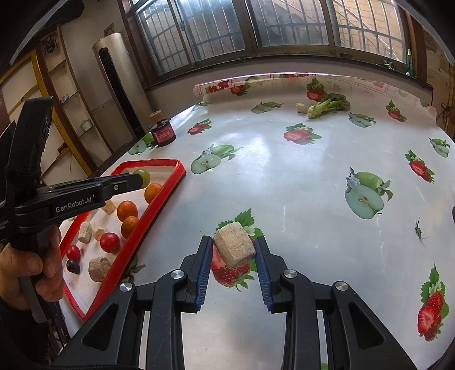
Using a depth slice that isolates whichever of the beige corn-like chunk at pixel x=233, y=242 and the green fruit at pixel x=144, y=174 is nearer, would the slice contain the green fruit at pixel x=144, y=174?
no
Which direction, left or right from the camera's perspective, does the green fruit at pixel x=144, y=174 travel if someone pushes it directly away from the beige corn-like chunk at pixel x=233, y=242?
left
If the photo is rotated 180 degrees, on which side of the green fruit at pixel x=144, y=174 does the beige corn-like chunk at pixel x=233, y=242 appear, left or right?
left
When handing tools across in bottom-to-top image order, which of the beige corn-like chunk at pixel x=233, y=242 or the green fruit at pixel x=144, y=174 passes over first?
the beige corn-like chunk
